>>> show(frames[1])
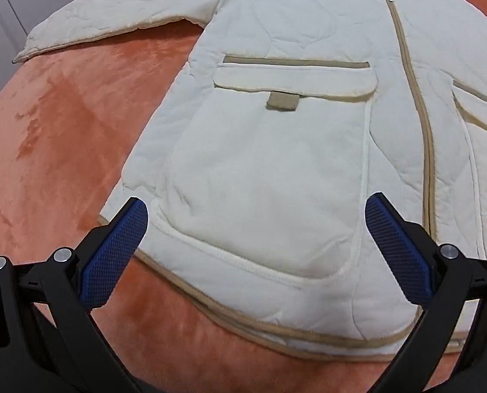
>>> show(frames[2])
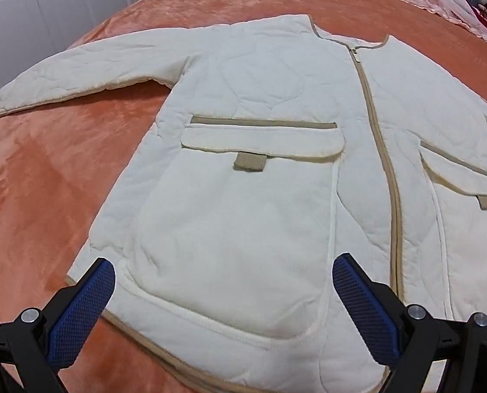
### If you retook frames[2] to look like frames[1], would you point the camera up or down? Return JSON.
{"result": "down"}

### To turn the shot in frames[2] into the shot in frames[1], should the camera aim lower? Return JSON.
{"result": "yes"}

